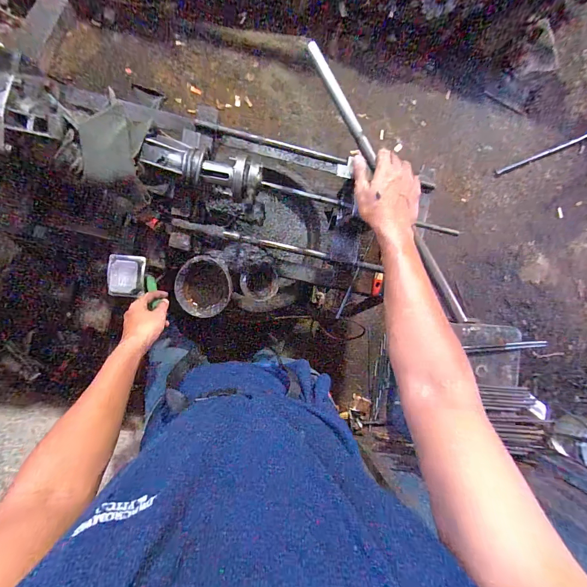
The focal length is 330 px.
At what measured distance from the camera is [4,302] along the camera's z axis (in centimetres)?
114.5

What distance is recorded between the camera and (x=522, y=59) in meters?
1.350

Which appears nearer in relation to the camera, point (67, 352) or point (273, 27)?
point (67, 352)

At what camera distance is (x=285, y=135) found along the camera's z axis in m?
1.350

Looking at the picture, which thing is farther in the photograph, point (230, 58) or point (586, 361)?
point (586, 361)

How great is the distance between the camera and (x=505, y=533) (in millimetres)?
254

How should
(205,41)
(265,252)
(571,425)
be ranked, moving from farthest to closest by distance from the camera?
(571,425) → (205,41) → (265,252)

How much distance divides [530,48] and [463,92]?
0.283 metres

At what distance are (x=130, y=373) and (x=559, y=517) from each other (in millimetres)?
1666

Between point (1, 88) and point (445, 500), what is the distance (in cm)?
80.8

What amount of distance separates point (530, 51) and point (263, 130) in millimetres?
1144

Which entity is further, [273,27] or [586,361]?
[586,361]

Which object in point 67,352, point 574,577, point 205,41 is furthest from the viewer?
point 205,41

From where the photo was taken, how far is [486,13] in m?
1.275

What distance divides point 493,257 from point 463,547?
1.404 meters

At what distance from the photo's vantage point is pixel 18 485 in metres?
0.318

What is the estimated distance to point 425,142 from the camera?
1.454 metres

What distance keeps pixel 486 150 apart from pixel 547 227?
47.4cm

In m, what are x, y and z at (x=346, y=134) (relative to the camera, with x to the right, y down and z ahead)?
(0.230, -0.686, 1.405)

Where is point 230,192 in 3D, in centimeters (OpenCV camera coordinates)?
(-11.8, -18.8, 60.9)

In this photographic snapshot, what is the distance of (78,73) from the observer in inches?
48.69

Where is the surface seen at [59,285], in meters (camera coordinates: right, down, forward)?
(-0.807, -0.027, 1.121)

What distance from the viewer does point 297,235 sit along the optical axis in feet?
4.082
